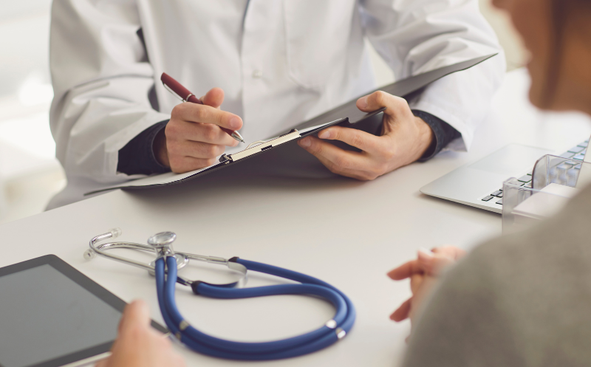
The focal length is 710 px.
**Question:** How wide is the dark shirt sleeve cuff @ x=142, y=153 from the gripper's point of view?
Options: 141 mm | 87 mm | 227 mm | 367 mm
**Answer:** 87 mm

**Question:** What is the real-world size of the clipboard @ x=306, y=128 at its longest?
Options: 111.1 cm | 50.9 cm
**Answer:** 50.9 cm

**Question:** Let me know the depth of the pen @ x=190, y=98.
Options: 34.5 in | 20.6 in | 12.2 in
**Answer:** 34.5 in

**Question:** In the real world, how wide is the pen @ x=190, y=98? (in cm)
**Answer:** 1.1 cm.

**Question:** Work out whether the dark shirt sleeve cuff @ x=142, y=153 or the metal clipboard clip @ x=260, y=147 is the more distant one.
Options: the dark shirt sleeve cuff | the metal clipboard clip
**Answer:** the dark shirt sleeve cuff

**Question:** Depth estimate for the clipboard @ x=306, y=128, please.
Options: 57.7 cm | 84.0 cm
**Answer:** 84.0 cm

